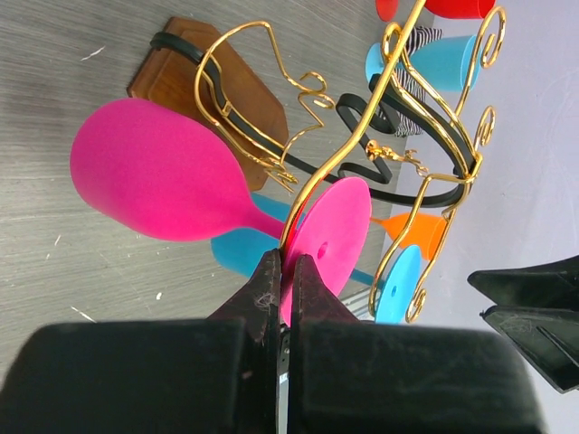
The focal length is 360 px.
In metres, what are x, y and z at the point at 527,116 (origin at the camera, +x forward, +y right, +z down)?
(0.706, 0.480, -0.206)

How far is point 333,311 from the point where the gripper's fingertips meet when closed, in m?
0.066

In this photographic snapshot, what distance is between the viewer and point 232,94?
1.342 feet

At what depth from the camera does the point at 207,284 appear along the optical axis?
48.3 cm

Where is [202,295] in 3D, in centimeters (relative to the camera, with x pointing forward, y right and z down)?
(48.1, -11.9, 10.5)

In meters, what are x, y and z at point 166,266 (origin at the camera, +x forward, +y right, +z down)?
(0.426, -0.149, 0.058)

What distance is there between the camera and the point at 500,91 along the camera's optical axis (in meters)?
0.734

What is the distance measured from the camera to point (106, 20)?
313mm

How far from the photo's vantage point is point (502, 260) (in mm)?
760

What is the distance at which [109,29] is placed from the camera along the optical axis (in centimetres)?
31.6

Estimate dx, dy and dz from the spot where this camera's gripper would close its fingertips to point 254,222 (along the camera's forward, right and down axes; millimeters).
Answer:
(36, -16, -15)

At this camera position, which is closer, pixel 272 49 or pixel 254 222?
pixel 254 222

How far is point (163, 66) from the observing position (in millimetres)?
346

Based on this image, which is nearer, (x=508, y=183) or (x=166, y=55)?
(x=166, y=55)

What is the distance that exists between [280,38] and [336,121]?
178 millimetres

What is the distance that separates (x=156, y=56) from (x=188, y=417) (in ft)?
1.244

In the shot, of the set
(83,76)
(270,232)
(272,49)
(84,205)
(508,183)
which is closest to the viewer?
(270,232)

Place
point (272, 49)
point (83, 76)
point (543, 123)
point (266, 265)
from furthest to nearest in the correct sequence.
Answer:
1. point (543, 123)
2. point (272, 49)
3. point (83, 76)
4. point (266, 265)

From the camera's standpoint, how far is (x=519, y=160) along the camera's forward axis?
0.723 metres

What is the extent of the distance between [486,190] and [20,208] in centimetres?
81.1

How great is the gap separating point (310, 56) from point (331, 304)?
496 mm

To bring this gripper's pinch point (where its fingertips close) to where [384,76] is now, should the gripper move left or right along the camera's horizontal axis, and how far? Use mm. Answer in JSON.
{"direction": "right", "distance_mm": 47}

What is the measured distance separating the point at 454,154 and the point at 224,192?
15.0 centimetres

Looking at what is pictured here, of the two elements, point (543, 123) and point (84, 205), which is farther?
point (543, 123)

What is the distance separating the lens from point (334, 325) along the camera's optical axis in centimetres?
3.7

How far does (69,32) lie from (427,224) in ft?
1.898

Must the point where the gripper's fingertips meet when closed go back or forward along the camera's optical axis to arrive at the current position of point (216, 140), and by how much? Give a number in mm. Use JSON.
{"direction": "forward", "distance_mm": 62}
